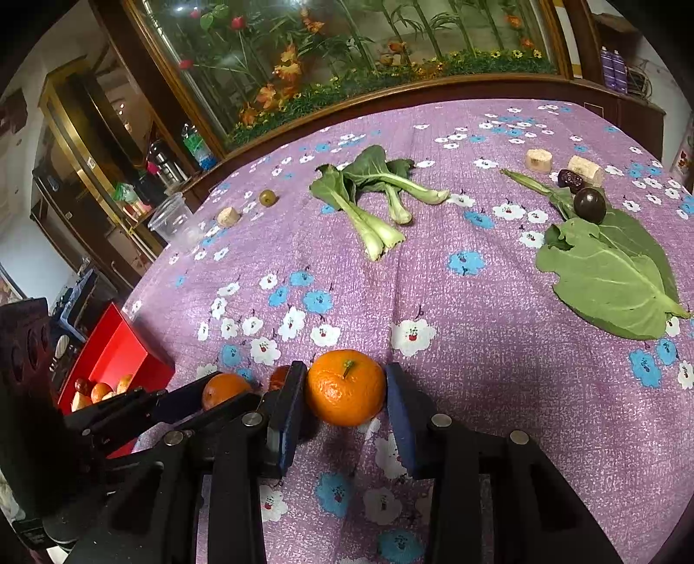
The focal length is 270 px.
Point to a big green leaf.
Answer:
(607, 277)

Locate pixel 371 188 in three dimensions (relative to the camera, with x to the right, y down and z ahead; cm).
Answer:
(2.8, -11.1, 25.0)

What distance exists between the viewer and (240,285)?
0.789 feet

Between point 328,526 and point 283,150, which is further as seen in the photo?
point 283,150

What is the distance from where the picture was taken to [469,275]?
146 mm

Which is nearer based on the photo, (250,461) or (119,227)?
(250,461)

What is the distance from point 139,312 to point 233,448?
38.9cm

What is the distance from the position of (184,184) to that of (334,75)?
1.042 meters

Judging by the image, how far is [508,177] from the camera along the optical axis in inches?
7.67

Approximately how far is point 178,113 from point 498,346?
1.831m

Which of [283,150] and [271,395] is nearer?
[271,395]

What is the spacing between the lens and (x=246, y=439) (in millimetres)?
67

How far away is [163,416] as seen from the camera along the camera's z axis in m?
0.122

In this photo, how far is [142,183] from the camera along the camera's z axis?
1210 millimetres

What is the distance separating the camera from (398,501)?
0.088 meters

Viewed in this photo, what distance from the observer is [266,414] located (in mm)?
81

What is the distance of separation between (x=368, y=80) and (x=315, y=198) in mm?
1025

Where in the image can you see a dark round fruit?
[590, 204]

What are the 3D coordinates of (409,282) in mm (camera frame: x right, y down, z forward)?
(41, -10, 160)
